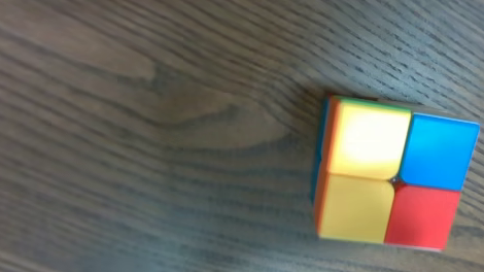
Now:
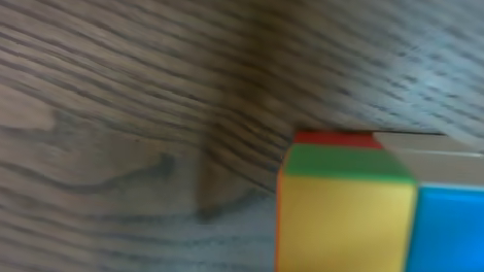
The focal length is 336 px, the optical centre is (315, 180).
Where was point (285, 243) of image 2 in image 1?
[338, 142]
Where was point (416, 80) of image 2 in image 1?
[408, 67]
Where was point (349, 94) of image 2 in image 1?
[363, 71]
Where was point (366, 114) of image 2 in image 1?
[373, 87]
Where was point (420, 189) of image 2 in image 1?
[413, 115]
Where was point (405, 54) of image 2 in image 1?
[402, 48]
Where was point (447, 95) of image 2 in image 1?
[427, 78]
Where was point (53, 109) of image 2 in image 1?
[155, 65]
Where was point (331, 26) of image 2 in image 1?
[356, 25]
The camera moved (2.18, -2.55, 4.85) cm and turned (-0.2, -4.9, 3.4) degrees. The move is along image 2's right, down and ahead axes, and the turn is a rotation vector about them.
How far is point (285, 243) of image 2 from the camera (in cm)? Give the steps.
Same point in image 1: (338, 142)
Lens distortion: small
With the camera's turn undone = (338, 142) rotated by (0.2, 4.9, -3.4) degrees = (365, 138)
Disparity in y = 138 − 243 = -105 px
Pixels from centre = 138 − 180 = -42 px
Depth = (focal length × move down − pixels from centre × move ahead) ÷ disparity = (336 × (-2.55) − (-42) × 4.85) ÷ (-105) = (-856.8 − (-203.7)) ÷ (-105) = -653.1 ÷ (-105) = 6.2 cm
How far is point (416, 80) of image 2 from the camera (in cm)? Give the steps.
Same point in image 1: (408, 67)
Lens distortion: small
With the camera's turn undone = (408, 67) rotated by (0.2, 4.9, -3.4) degrees = (433, 56)
Disparity in y = 56 − 80 = -24 px
Pixels from centre = 56 − 180 = -124 px
Depth = (focal length × move down − pixels from centre × move ahead) ÷ disparity = (336 × (-2.55) − (-124) × 4.85) ÷ (-24) = (-856.8 − (-601.4)) ÷ (-24) = -255.4 ÷ (-24) = 10.6 cm
